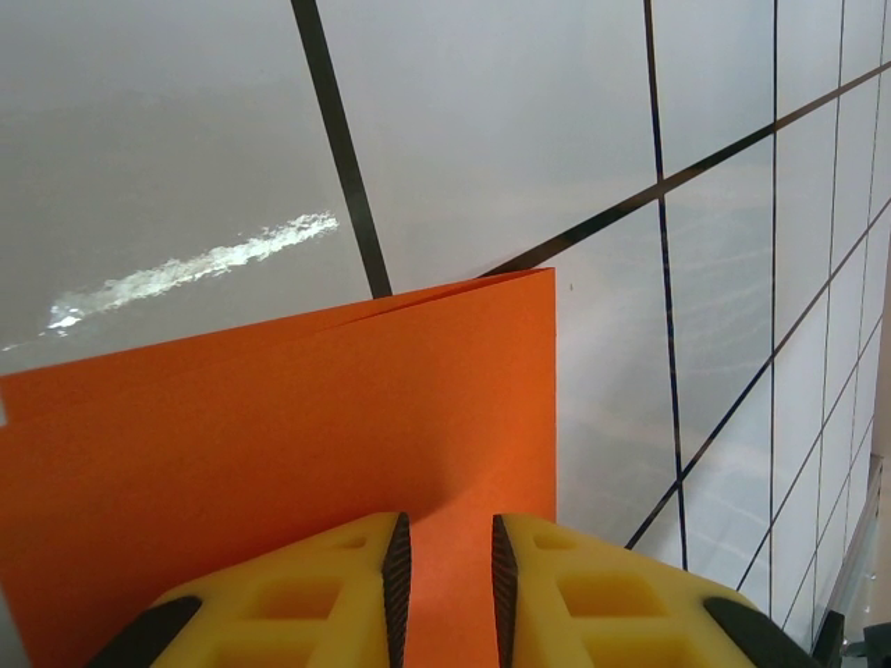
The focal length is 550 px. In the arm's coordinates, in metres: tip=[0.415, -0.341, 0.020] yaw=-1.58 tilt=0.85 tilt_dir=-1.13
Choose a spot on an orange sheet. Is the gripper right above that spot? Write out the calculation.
Orange sheet: at (159, 465)
Going straight down, the gripper lands at: (414, 520)
Offset right in the picture ≈ -0.042 m
Offset up in the picture ≈ 0.021 m
Picture right, in the arm's axes = (cos(yaw), sin(yaw)) = (cos(-1.58), sin(-1.58)) = (-0.009, -1.000)
Picture up, in the arm's axes = (-sin(yaw), cos(yaw)) = (1.000, -0.009)
Move = offset right × picture right + offset up × picture up = -0.042 × (-0.009, -1.000) + 0.021 × (1.000, -0.009) = (0.021, 0.042) m
New position = tip + move = (0.415, -0.341) + (0.021, 0.042) = (0.436, -0.299) m
Length of the move = √(0.021² + 0.042²) = 0.047 m
Lined up (within 0.02 m)? 0.047 ≥ 0.02, so no
